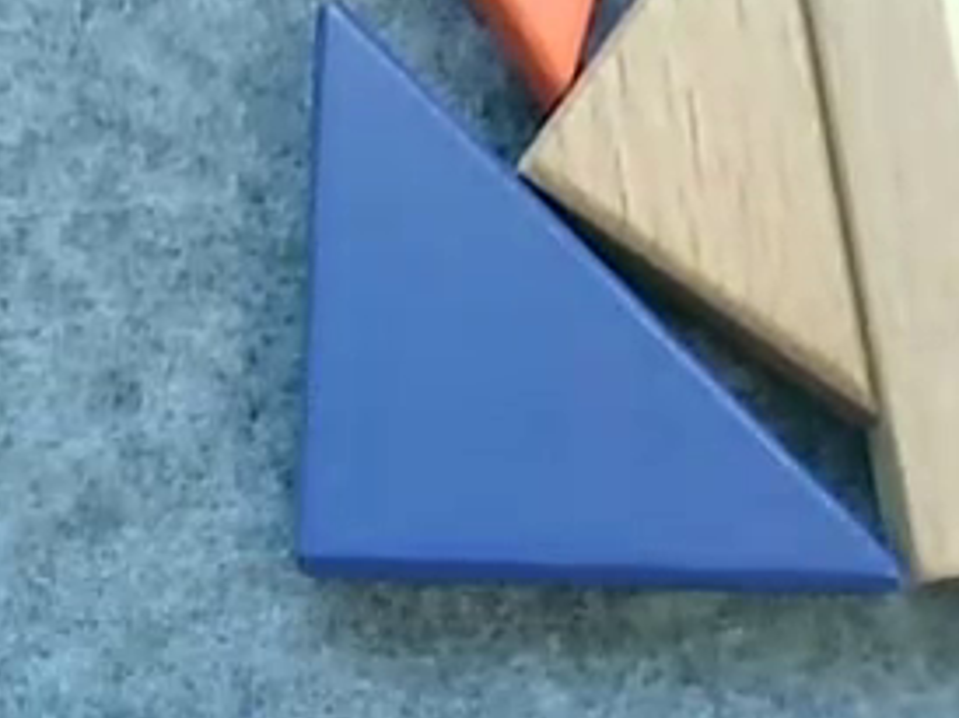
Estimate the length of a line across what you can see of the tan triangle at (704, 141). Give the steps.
Actual size ≈ 2.2 cm
Edges: (527, 173), (820, 121)
Size in pixels = √((820 − 527)² + (173 − 121)²) = 298 px
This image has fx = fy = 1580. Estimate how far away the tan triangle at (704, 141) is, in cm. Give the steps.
Depth = focal length × actual size ÷ size in pixels = 1580 × 2.2 ÷ 298 = 11.7 cm
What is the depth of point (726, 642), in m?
0.127
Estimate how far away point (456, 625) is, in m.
0.129
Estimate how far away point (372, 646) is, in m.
0.130
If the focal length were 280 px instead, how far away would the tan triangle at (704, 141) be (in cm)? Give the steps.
Depth = focal length × actual size ÷ size in pixels = 280 × 2.2 ÷ 298 = 2.1 cm
